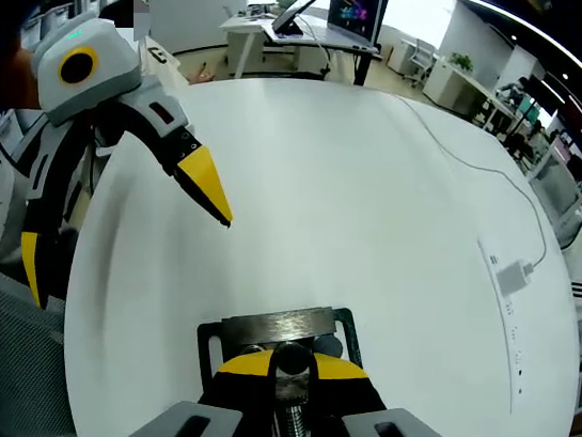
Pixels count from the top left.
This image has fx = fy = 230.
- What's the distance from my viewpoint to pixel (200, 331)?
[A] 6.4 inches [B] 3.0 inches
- A
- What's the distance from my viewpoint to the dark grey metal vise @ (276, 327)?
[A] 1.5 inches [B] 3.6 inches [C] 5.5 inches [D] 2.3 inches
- C
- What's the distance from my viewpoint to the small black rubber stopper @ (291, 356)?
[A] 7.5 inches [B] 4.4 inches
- B
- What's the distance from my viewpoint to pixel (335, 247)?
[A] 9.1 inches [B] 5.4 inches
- A
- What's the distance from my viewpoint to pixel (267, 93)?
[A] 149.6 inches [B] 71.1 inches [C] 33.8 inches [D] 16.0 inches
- D
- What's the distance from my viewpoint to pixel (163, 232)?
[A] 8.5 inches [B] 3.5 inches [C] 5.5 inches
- A
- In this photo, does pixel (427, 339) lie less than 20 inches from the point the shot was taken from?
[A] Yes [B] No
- A
